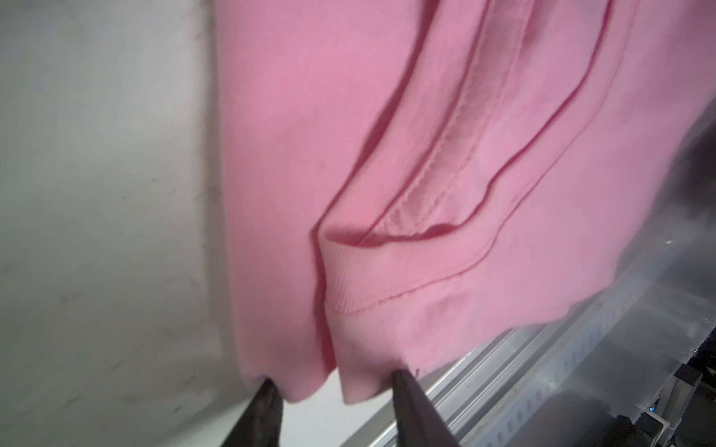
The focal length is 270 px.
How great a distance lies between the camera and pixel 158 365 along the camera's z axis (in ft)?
0.247

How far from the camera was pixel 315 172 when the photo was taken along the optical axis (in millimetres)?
70

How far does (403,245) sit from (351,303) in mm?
23

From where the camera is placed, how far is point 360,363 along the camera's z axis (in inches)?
3.46

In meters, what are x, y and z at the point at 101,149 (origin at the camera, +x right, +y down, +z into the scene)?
(-0.054, -0.015, 0.055)

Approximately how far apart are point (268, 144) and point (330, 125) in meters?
0.016

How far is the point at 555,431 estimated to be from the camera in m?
0.287

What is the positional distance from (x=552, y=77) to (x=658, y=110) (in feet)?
0.287

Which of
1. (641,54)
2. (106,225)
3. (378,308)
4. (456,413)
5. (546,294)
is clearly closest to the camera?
(106,225)

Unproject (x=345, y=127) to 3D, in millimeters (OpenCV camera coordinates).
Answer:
(-3, -23, 69)

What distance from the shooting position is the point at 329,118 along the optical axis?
6.7 cm

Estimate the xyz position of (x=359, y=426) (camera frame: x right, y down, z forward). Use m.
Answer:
(0.000, 0.092, 0.131)

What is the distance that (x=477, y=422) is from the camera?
191mm

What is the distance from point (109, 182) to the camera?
58 millimetres

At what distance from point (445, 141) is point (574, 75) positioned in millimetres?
54

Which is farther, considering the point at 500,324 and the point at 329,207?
the point at 500,324

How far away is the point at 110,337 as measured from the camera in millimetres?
67

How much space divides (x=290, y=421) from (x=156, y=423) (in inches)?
1.88

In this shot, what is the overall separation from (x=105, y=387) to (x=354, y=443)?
0.110 m

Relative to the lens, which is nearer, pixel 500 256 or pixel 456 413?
pixel 500 256

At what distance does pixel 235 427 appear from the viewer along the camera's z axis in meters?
0.067

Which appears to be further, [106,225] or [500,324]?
[500,324]

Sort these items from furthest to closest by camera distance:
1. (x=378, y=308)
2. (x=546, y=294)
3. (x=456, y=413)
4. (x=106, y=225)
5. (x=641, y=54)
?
(x=456, y=413) > (x=546, y=294) > (x=641, y=54) > (x=378, y=308) > (x=106, y=225)
